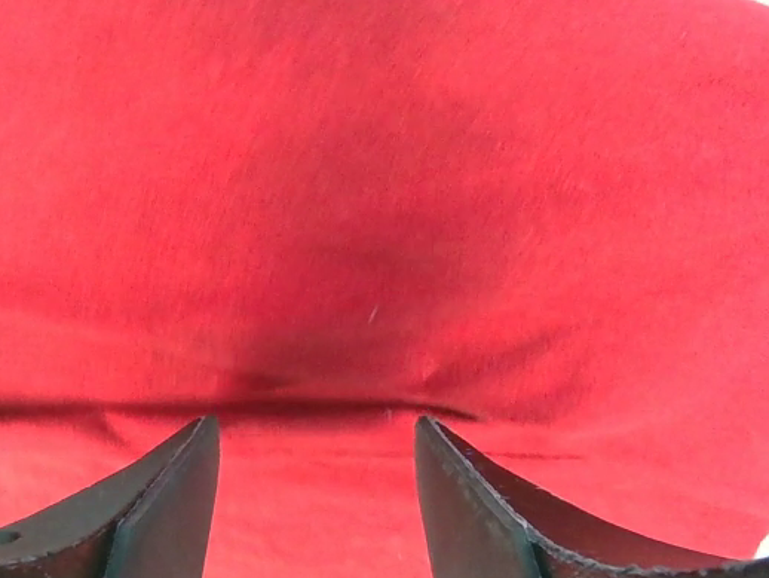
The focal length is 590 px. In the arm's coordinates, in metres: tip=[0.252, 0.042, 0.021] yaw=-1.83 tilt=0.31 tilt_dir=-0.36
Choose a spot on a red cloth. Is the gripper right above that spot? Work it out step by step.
Red cloth: pixel (313, 217)
Spot straight below the gripper: (314, 415)
Error right in the picture ≈ 0.000 m
Error up in the picture ≈ 0.053 m
Picture right, in the arm's axes = (cos(yaw), sin(yaw)) = (cos(-1.83), sin(-1.83)) = (-0.256, -0.967)
Picture up, in the arm's axes = (-sin(yaw), cos(yaw)) = (0.967, -0.256)
Move = error right · picture right + error up · picture up = 0.000 · (-0.256, -0.967) + 0.053 · (0.967, -0.256) = (0.051, -0.014) m
Goal = tip + move = (0.252, 0.042) + (0.051, -0.014) = (0.303, 0.028) m
Distance to move = √(0.051² + (-0.014)²) = 0.053 m
Lined up (within 0.02 m)? 0.053 ≥ 0.02, so no
